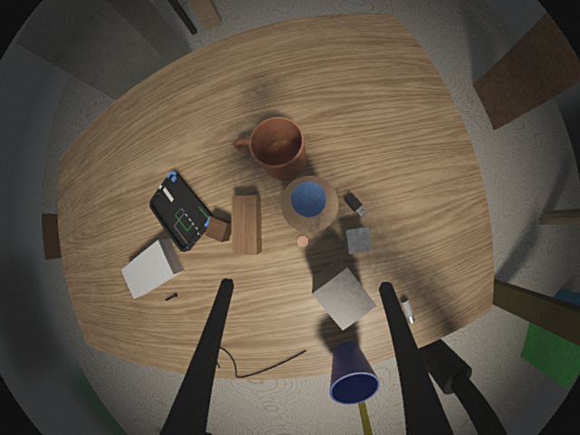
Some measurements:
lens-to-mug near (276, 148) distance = 32.5 centimetres
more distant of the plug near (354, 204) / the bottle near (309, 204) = the plug
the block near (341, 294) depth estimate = 23.6 centimetres
